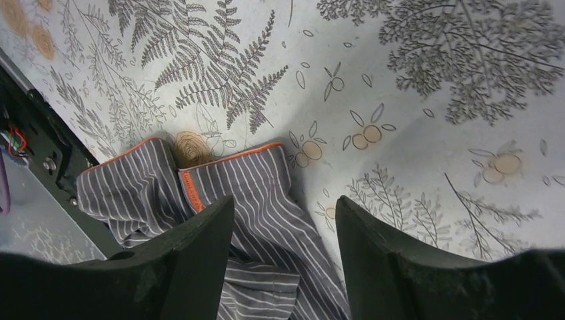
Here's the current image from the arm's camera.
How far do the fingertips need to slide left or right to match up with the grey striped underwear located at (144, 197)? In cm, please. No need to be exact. left 10
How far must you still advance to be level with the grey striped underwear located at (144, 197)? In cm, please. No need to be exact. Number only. 3
